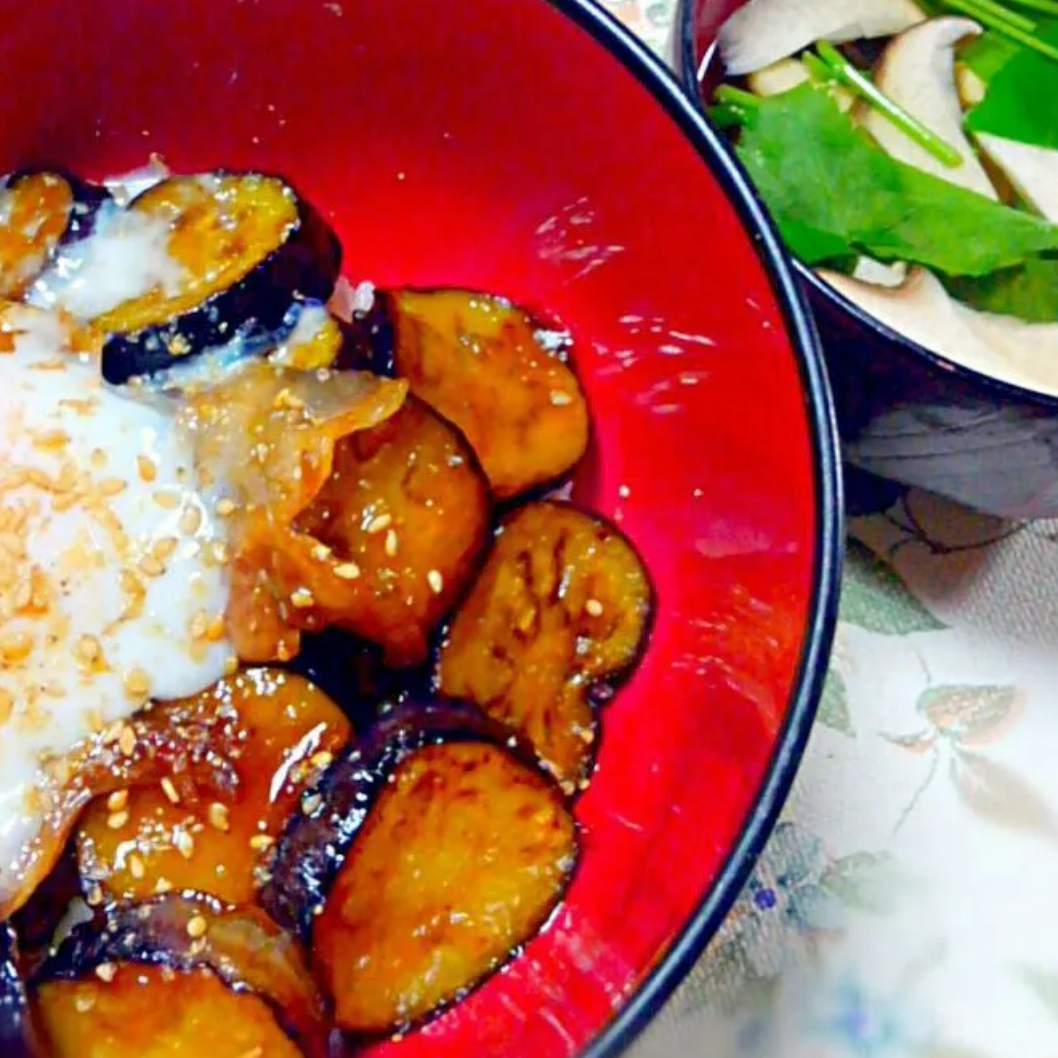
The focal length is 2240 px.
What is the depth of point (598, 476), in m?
0.334
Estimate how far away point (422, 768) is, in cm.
29.4
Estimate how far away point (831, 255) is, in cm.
33.4
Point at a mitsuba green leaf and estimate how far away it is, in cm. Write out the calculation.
Location: (874, 194)
Edges: (739, 137), (1057, 249)
Size in the image = sqrt((1057 - 739)^2 + (249 - 137)^2) = 337 px
Physical size: about 5.1 cm
Depth = focal length * physical size / size in the image = 2240 * 5.1 / 337 = 33.9 cm
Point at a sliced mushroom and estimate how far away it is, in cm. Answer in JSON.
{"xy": [811, 16], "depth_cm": 36.4}
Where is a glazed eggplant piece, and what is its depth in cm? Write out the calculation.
Location: (549, 630)
Edges: (542, 762), (571, 508)
Size in the image = sqrt((571 - 542)^2 + (762 - 508)^2) = 256 px
Physical size: about 3.5 cm
Depth = focal length * physical size / size in the image = 2240 * 3.5 / 256 = 30.6 cm
